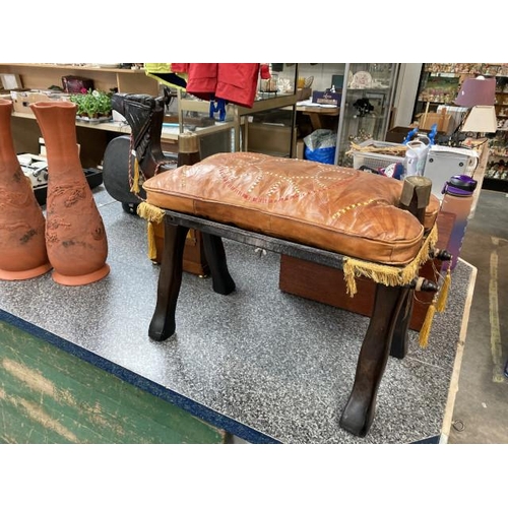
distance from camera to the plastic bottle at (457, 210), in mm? 1526 millimeters.
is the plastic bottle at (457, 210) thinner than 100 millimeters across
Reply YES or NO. YES.
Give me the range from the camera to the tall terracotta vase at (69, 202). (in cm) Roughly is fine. 144 centimeters.
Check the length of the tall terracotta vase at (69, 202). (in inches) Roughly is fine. 17 inches.
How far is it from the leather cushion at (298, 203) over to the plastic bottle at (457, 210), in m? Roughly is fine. 0.59 meters.
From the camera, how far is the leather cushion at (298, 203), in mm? 1118 millimeters.
